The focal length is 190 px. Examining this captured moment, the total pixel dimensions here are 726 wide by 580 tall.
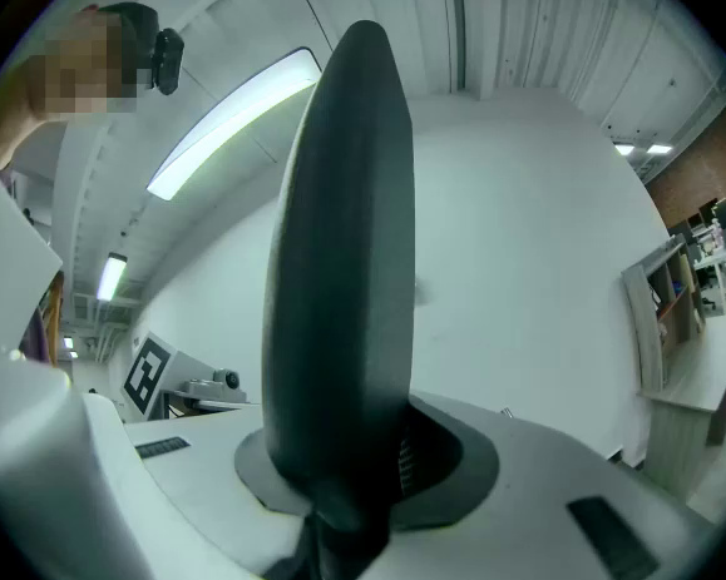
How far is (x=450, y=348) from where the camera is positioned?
70.0cm

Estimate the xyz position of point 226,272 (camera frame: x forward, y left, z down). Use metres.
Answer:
(1.235, 1.014, -0.129)

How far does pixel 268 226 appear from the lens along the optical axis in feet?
3.808

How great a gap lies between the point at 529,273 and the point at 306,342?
93.5 centimetres

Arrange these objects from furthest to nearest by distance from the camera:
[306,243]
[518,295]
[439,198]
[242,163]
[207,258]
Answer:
1. [207,258]
2. [242,163]
3. [439,198]
4. [518,295]
5. [306,243]

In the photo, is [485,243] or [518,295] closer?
[518,295]

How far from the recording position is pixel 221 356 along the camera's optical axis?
3.701 feet

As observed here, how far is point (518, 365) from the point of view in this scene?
0.598 meters

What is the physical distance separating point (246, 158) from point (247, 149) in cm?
8.2

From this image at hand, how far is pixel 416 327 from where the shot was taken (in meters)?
0.755

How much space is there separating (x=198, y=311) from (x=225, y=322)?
43.0 cm

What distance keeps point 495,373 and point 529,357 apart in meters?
0.160

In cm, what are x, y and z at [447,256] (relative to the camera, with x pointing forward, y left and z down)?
(76.7, -36.3, -14.7)

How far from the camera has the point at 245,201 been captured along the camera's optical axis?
51.74 inches

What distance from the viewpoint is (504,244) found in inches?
27.27

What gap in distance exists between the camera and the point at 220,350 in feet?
3.742

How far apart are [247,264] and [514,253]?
1515 mm

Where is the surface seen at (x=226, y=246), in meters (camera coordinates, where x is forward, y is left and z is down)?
(1.290, 1.073, -0.342)

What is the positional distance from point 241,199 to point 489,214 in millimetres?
1749

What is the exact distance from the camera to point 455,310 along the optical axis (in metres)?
0.720

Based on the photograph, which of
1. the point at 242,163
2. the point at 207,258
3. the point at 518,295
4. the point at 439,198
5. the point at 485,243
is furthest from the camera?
the point at 207,258

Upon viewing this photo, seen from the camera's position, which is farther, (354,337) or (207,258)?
(207,258)

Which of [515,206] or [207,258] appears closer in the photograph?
[515,206]
